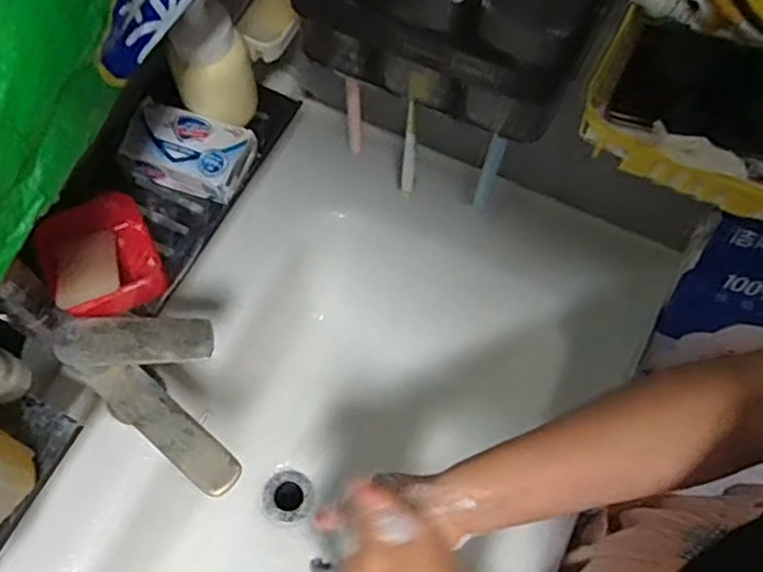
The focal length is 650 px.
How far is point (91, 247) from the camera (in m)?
0.501
